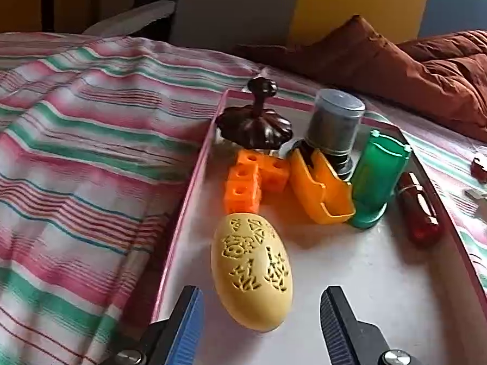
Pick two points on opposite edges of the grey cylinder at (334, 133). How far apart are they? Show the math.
Actual size ≈ 4.0 cm
Endpoints: (308, 127), (355, 138)
Apparent size = √((355 - 308)² + (138 - 127)²) = 48 px
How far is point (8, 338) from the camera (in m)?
0.126
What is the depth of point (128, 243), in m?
0.194
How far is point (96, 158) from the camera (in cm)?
25.3
